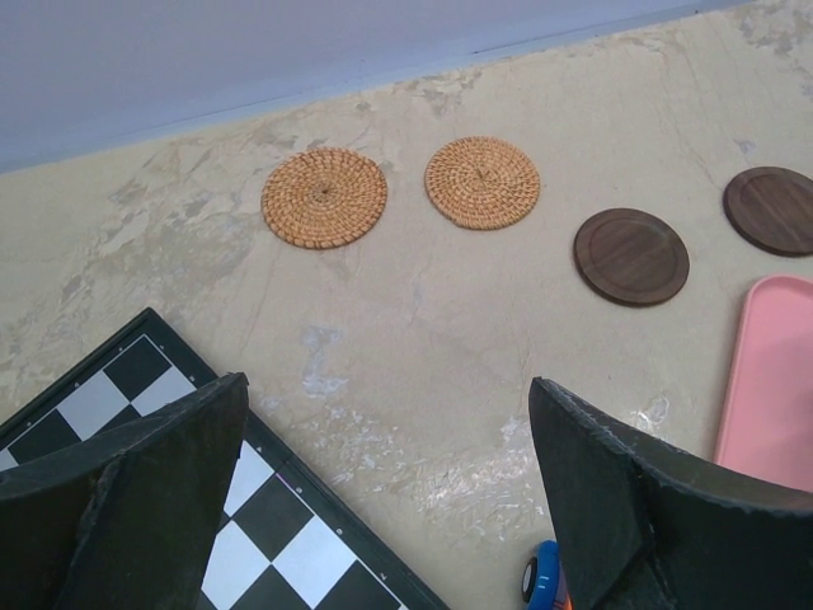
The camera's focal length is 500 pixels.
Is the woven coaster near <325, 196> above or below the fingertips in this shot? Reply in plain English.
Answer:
In the shot, the woven coaster near <325, 196> is above the fingertips.
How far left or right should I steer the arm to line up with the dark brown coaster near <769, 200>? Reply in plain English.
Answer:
I'd say 30.8 centimeters right.
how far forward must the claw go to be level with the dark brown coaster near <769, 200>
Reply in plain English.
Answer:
Close to 26.0 centimeters.
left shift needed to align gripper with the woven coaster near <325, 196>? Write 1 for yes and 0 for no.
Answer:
1
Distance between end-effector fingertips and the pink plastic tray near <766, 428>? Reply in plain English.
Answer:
About 31.3 centimeters.
